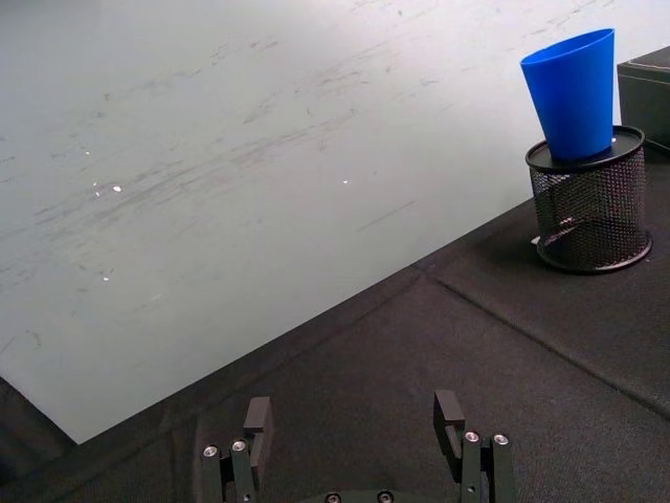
Q: I need to know which of the spot at (35,282) and the spot at (559,461) is farther from the camera. Tell me briefly.
A: The spot at (35,282) lies farther out.
Q: Where in the image can you see the blue cup? Answer "NOT_FOUND" if you can't see it.
A: (575,93)
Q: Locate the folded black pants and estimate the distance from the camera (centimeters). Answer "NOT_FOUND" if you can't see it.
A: NOT_FOUND
